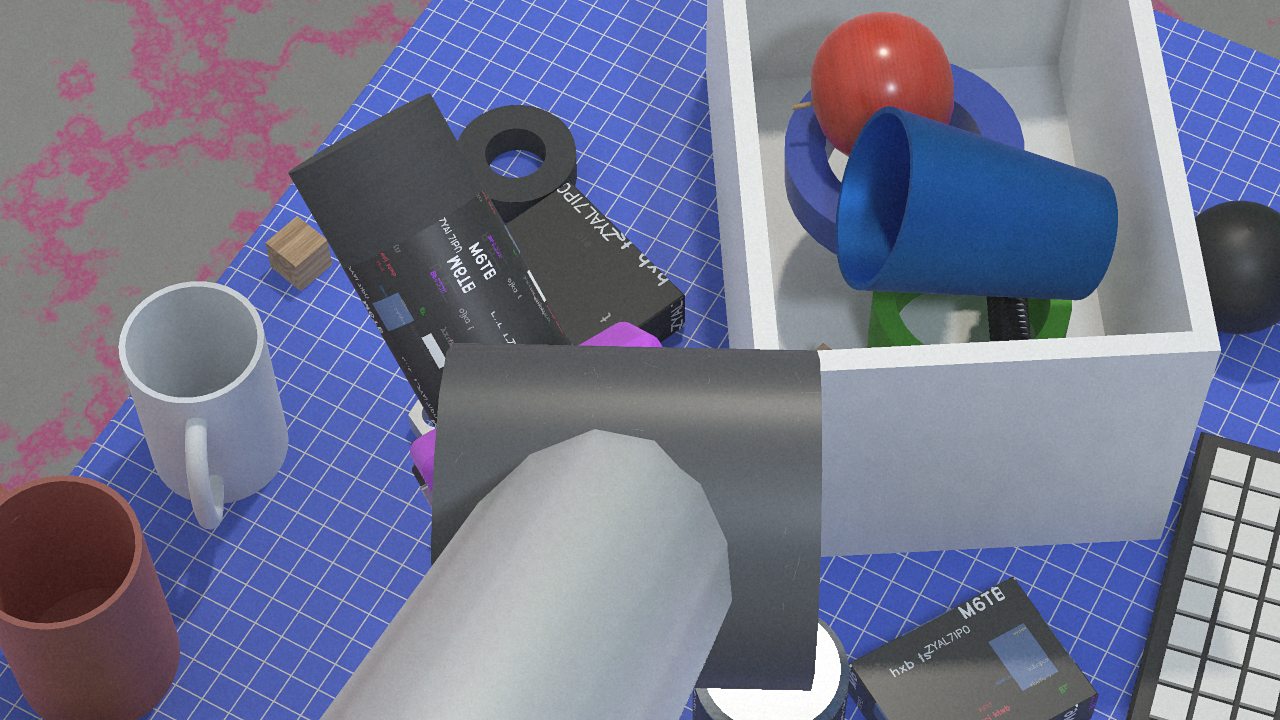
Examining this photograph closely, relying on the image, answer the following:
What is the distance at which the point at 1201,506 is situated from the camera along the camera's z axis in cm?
129.6

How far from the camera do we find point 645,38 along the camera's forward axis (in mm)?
1471

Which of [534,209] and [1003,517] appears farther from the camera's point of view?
[534,209]

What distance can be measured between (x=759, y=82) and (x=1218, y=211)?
262mm

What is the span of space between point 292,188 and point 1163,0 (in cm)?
111.3

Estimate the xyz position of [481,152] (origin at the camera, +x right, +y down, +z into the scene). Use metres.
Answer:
(-0.083, -0.108, 1.407)

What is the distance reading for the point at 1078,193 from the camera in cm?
122.3

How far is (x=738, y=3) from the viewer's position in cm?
126.4

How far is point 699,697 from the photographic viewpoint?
3.712ft

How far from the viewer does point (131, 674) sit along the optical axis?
4.015 feet

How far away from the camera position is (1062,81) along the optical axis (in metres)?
1.444

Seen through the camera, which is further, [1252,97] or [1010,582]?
[1252,97]

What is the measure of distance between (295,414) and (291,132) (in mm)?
932

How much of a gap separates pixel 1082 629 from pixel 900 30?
296 mm

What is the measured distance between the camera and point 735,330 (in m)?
1.302

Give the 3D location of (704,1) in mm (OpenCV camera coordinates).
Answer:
(36, -197, 1484)

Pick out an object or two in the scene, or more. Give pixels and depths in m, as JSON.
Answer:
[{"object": "block", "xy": [299, 253], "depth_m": 1.370}, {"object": "cup", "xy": [968, 215], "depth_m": 1.194}]
